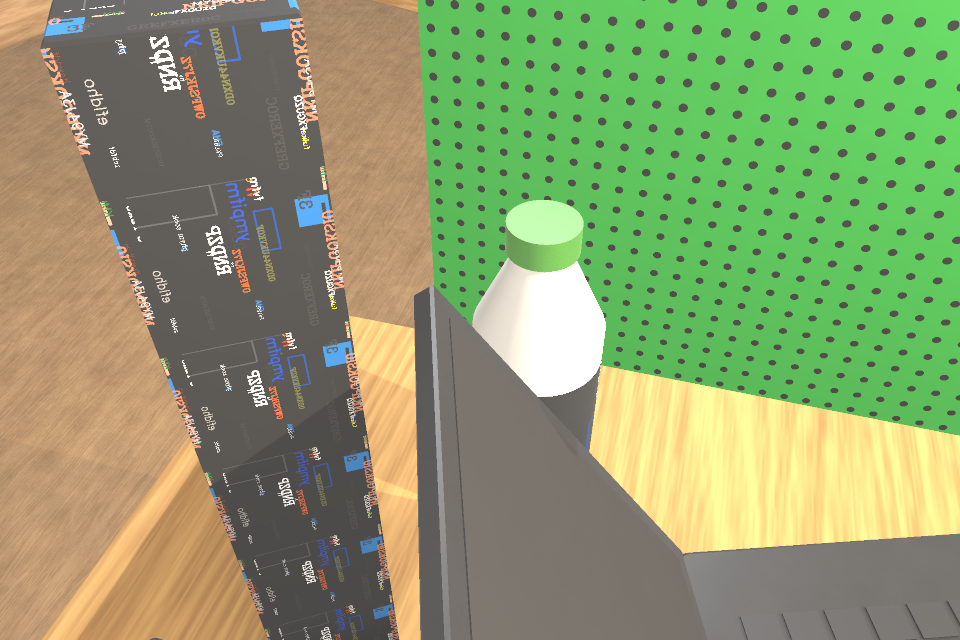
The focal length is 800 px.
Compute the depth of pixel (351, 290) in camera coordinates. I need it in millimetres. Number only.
1837
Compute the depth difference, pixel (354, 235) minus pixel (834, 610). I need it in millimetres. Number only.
1640
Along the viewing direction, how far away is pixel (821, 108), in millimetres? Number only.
662
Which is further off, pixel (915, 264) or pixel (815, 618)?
pixel (915, 264)
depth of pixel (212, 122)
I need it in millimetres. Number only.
181
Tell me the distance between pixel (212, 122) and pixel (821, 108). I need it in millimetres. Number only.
605
